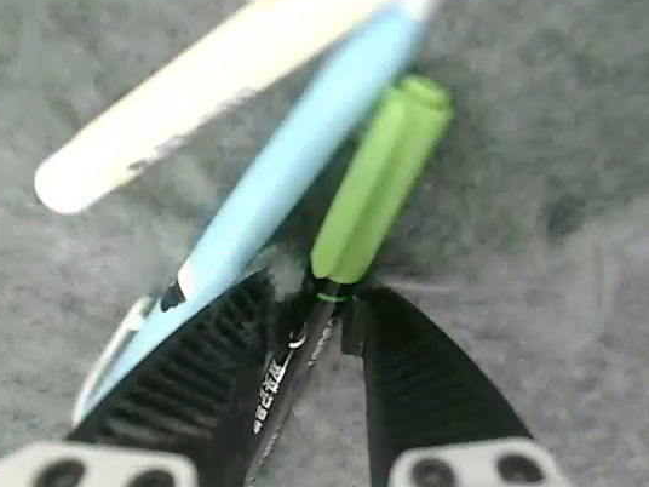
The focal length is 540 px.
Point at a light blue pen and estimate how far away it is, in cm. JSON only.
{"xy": [379, 50], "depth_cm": 9.2}
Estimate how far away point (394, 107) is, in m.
0.097
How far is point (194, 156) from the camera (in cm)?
10.7
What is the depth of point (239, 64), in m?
0.095
